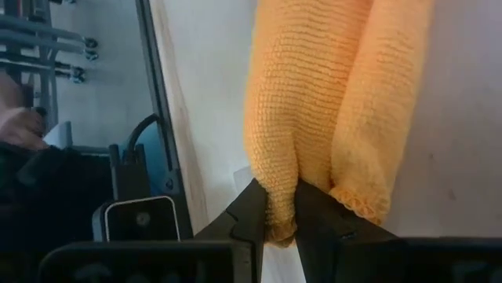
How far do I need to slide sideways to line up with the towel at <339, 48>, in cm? 1.9 to the right
